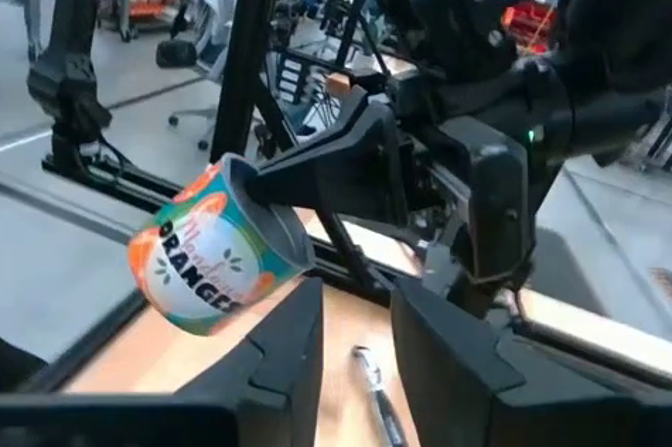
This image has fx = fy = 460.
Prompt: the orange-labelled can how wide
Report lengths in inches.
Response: 2.9 inches

